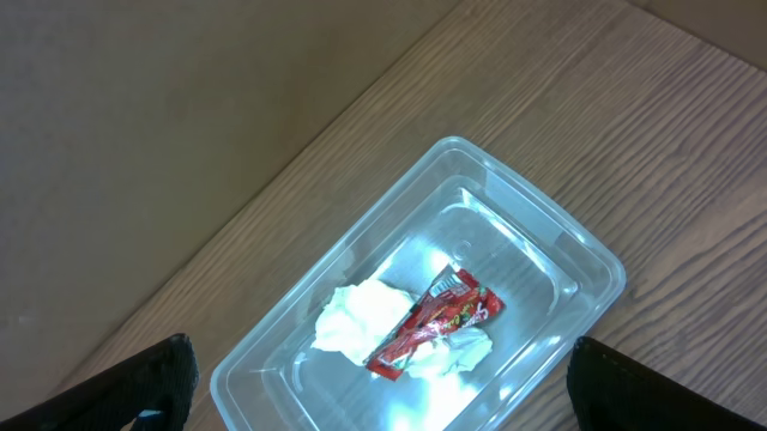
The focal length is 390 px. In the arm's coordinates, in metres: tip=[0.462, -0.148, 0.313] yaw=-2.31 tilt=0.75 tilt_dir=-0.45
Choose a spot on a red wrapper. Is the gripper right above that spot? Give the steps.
Red wrapper: at (459, 303)
Where the gripper would land: (460, 335)
Error right in the picture ≈ 0.001 m
Error up in the picture ≈ 0.029 m
Picture right, in the arm's axes = (cos(yaw), sin(yaw)) = (cos(-2.31), sin(-2.31)) = (-0.674, -0.739)
Picture up, in the arm's axes = (-sin(yaw), cos(yaw)) = (0.739, -0.674)
Move = error right × picture right + error up × picture up = 0.001 × (-0.674, -0.739) + 0.029 × (0.739, -0.674) = (0.021, -0.020) m
Goal = tip + move = (0.462, -0.148) + (0.021, -0.020) = (0.483, -0.168) m
Distance to move = √(0.021² + (-0.020)²) = 0.029 m
Lined up (within 0.02 m)? 0.029 ≥ 0.02, so no
